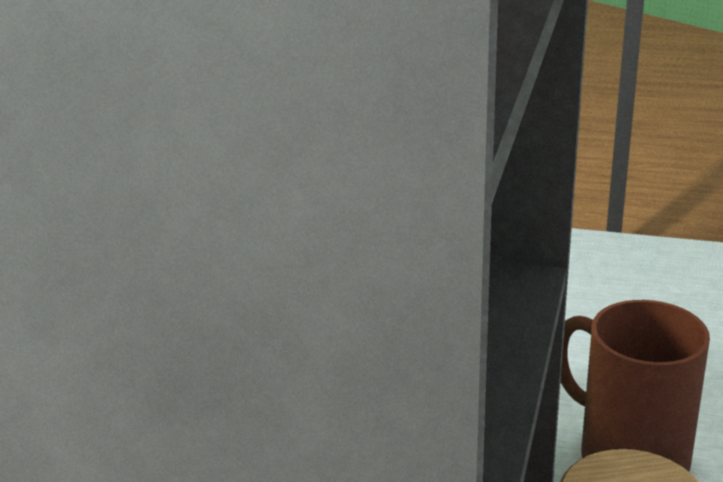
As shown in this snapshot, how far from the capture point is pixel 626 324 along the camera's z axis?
2.601 ft

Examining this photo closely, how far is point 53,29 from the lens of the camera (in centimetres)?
29.2

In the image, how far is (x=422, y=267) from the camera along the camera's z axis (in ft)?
0.98

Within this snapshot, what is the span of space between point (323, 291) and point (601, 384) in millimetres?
481

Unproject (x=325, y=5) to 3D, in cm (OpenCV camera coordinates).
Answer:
(-0.8, -5.5, 26.9)

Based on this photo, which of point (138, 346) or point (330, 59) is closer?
point (330, 59)

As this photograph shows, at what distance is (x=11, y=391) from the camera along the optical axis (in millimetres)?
360

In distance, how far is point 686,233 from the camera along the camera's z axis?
2926 millimetres

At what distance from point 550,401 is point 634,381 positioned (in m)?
0.09

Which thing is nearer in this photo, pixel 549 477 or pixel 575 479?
pixel 575 479

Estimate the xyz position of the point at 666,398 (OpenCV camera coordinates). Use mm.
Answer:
(194, 100, 736)

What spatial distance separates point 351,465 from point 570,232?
1.024 ft

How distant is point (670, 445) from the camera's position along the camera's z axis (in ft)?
2.48

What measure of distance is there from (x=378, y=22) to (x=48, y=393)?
165mm

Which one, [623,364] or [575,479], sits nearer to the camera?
[575,479]

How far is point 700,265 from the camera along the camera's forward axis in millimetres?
1022

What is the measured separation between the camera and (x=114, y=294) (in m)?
0.33
